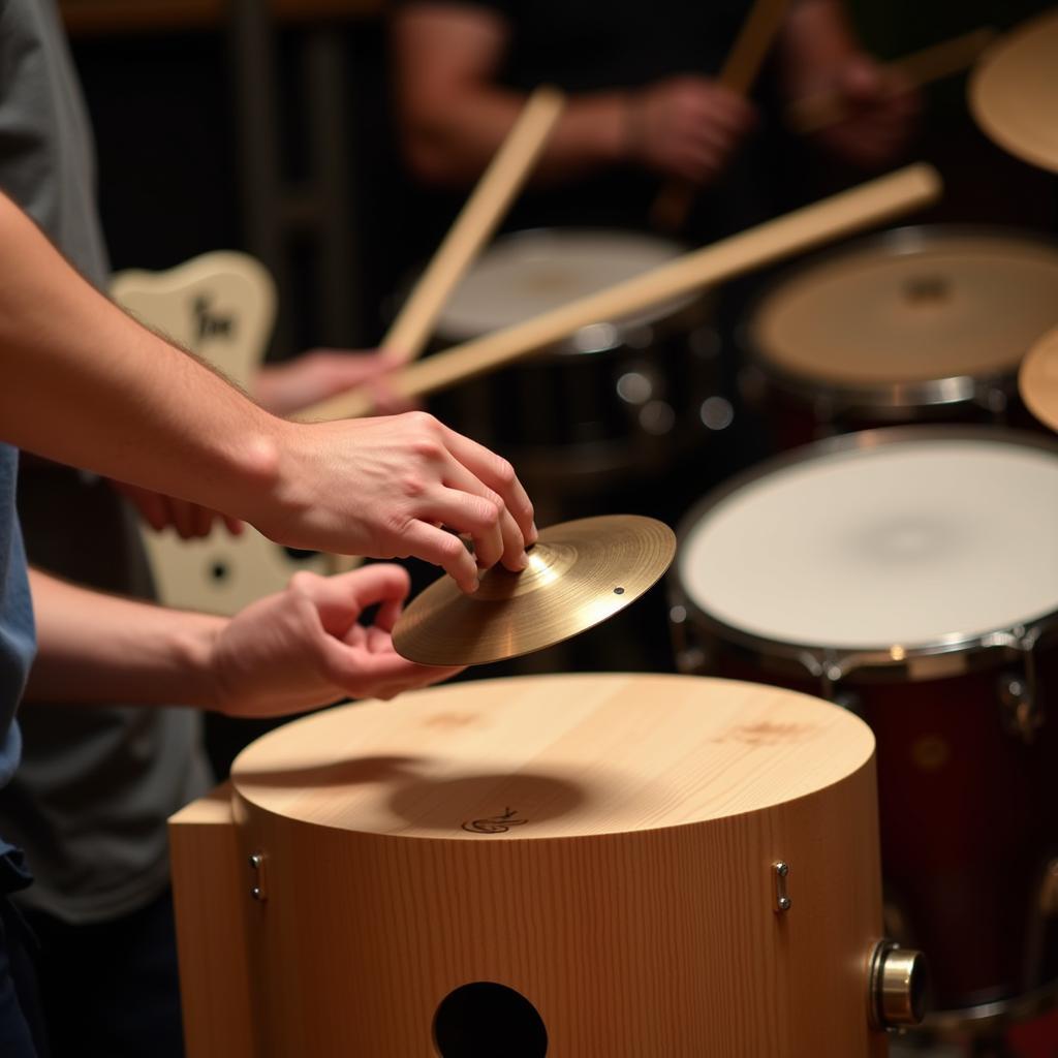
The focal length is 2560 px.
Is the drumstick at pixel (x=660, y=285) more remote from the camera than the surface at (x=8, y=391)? yep
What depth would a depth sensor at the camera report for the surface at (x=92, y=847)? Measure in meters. 1.31 m
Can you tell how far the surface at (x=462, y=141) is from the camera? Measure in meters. 2.18 m
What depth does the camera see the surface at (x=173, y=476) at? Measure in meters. 1.07 m
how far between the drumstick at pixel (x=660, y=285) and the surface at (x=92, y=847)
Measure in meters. 0.46 m
